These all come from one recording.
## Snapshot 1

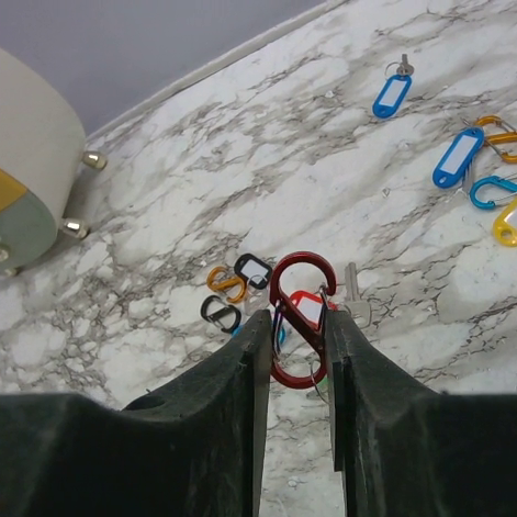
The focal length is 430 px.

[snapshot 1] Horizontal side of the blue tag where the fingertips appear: left
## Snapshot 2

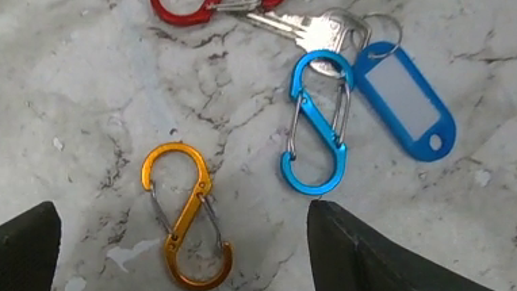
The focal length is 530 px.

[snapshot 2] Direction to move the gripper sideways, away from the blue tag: left.
